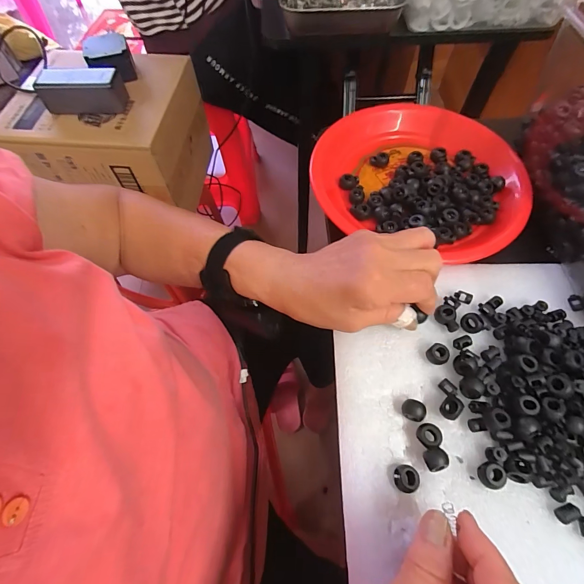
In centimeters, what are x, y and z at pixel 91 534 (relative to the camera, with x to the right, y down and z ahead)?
(-11.2, 13.6, 18.7)

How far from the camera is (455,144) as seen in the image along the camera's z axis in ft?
1.340

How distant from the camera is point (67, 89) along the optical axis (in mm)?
539

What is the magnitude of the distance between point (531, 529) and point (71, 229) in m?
0.411

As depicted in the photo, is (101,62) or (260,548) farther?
(101,62)

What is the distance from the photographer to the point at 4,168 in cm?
22.3

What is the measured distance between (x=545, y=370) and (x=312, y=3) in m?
0.606

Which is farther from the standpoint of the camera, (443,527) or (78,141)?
(78,141)

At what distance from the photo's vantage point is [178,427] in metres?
0.272

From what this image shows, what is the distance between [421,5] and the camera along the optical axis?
51.4 cm

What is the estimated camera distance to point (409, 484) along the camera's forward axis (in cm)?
23.4

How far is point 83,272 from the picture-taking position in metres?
0.236

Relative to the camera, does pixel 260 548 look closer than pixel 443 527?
No

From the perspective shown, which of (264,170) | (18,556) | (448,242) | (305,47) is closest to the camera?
(18,556)

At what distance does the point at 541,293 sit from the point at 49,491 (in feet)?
1.314

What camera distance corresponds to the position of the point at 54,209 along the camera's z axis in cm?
27.7

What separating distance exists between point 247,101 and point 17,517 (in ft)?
3.176

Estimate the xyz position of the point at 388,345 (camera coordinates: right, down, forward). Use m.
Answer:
(0.084, 0.046, 0.291)

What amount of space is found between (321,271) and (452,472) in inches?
6.94

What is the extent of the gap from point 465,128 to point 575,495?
1.248 ft

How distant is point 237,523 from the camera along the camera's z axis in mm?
350

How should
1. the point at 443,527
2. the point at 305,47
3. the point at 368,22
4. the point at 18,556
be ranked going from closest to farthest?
1. the point at 18,556
2. the point at 443,527
3. the point at 368,22
4. the point at 305,47

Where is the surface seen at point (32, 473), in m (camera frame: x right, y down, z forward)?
(-0.139, 0.098, 0.180)
